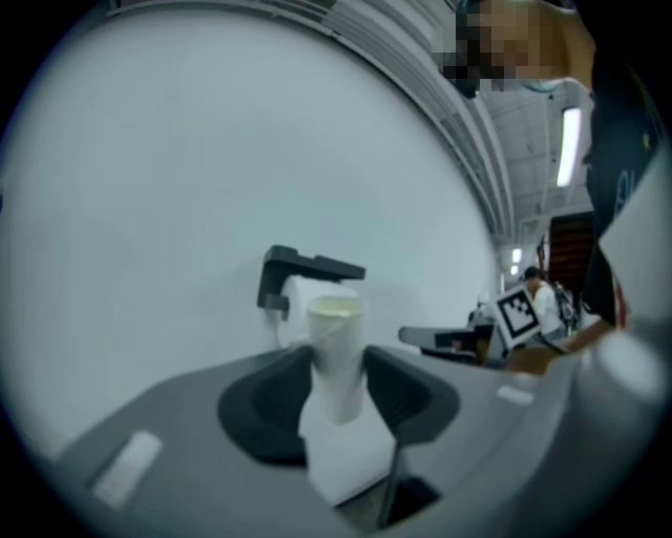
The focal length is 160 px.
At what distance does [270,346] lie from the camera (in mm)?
267

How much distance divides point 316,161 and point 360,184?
0.14 meters

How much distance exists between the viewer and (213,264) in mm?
226

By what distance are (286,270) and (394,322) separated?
362 millimetres

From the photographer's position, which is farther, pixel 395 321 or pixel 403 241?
pixel 403 241

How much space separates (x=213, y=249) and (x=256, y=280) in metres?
0.09

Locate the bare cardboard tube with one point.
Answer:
[336, 331]

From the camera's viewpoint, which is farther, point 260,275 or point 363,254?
point 363,254

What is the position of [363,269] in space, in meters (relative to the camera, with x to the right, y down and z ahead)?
(0.045, 0.002, 0.276)

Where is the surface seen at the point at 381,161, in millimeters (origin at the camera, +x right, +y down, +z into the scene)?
(157, -387, 498)

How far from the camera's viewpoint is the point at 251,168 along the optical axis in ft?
0.87

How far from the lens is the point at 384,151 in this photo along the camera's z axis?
51.8cm

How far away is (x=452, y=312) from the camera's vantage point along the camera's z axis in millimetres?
759

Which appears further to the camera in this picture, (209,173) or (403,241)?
(403,241)

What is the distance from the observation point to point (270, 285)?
268 millimetres

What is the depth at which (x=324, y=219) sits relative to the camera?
35.3 centimetres

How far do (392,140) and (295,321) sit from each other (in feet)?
2.58

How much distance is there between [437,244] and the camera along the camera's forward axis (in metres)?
0.68
